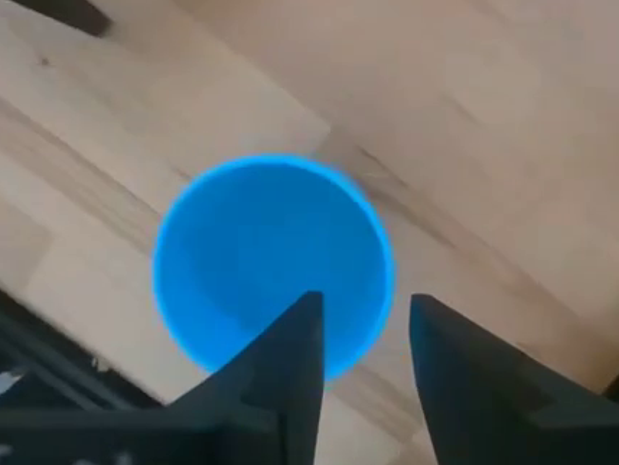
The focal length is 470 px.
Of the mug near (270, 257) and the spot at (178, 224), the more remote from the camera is the mug near (270, 257).
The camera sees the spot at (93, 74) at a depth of 25.0 cm.
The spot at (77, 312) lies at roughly 27.2 cm from the camera.
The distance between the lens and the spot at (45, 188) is 26.3 cm.
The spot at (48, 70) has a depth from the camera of 25.2 cm.
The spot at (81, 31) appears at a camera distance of 24.7 cm.
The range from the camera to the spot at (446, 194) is 24.0 cm.
